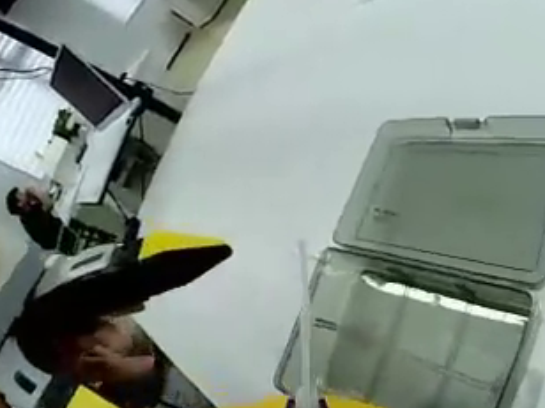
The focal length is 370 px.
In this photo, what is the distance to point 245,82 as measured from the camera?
0.66m

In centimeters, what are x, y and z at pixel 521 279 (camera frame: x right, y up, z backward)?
(13.7, -4.0, -16.9)

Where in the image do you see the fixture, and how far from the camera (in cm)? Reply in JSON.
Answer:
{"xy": [413, 340], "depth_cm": 24.0}

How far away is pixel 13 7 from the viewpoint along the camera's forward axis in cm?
324.1

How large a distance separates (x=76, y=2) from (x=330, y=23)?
14.886 ft

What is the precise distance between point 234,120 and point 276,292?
34.6cm

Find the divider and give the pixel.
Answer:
(305, 324)

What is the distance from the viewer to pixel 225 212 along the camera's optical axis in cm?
51.1

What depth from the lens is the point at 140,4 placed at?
13.125 feet

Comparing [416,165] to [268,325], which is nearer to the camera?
[416,165]

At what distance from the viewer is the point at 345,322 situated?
290 mm

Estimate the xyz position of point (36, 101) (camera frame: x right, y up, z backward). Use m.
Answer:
(-2.715, 1.220, -3.547)

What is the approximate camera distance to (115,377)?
0.709 ft

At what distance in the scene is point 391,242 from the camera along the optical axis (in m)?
0.26

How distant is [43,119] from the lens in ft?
11.88

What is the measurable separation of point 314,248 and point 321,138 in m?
0.13

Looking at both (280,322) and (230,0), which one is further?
(230,0)

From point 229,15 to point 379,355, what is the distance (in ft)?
13.98

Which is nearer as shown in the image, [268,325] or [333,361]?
[333,361]
